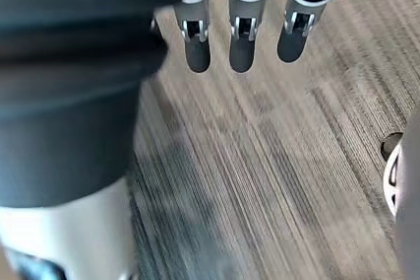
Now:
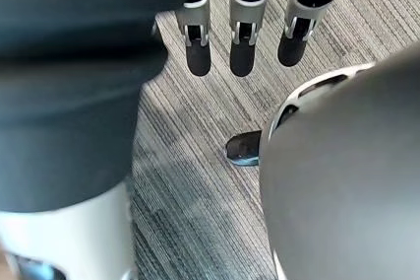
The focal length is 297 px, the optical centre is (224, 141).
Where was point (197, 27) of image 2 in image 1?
on the gripper
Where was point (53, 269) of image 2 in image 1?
on the gripper
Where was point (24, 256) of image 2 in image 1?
on the gripper
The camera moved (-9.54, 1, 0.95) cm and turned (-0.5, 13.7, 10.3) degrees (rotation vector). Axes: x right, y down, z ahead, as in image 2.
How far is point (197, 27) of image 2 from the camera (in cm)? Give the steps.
Same point in image 1: it moves with the camera, so can't triangulate
Estimated depth ≈ 14.3 cm
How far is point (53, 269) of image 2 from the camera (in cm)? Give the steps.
Same point in image 1: it moves with the camera, so can't triangulate
Estimated depth ≈ 7.3 cm
